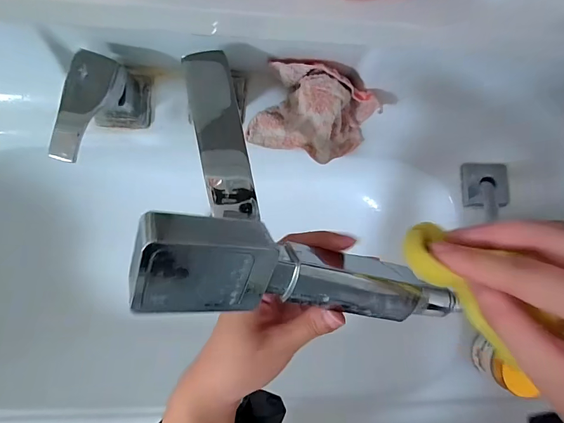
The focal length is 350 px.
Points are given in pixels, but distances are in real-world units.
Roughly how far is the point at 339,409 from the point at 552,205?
1.216 feet

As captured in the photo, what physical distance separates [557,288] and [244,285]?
0.434ft

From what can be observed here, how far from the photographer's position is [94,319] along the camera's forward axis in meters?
0.576

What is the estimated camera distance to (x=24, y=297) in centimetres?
49.7

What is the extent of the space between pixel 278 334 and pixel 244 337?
0.021 metres

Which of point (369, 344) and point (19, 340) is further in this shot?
point (19, 340)

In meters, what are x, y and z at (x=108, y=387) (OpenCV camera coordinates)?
(-0.269, 0.274, 0.565)

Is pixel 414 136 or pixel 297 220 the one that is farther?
pixel 297 220

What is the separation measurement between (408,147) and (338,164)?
96 mm

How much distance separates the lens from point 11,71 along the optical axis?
48.2 cm

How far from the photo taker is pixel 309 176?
50.2 cm

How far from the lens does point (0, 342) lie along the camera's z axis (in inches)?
18.48

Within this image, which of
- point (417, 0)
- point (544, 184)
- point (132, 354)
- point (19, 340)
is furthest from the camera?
point (132, 354)

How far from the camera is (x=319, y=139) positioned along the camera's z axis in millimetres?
399

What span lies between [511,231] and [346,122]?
11.52 inches

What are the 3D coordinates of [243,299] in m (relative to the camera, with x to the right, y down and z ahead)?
(-0.020, 0.045, 0.185)

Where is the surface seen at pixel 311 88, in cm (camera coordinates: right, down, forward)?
(3.2, -13.1, 37.0)

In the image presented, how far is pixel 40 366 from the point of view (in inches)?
20.10

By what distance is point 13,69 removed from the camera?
1.581ft

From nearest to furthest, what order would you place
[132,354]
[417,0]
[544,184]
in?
1. [417,0]
2. [544,184]
3. [132,354]

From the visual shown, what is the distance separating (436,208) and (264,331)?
334 mm

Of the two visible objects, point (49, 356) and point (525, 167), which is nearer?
point (525, 167)

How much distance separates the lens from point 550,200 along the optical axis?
17.26 inches
